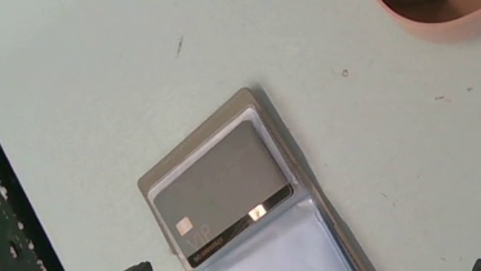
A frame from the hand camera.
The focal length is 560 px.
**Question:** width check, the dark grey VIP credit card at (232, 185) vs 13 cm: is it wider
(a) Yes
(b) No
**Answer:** b

